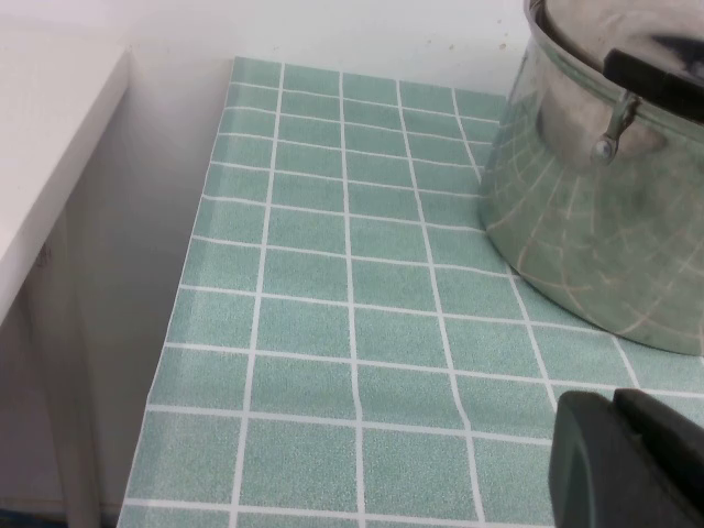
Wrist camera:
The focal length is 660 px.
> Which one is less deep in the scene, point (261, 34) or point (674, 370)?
Point (674, 370)
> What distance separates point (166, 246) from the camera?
Around 27.4 in
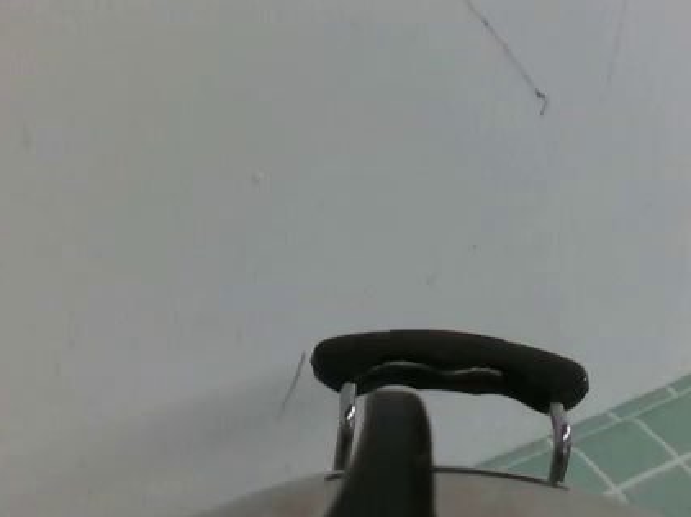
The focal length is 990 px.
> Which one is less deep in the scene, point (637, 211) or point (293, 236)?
Point (293, 236)
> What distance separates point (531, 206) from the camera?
Around 17.5 in
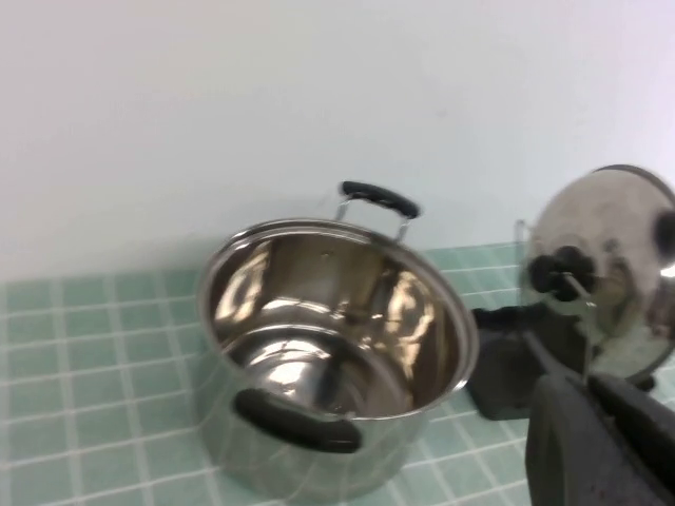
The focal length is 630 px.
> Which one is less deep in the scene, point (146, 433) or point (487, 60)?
Point (146, 433)
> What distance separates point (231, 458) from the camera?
Around 19.9 in
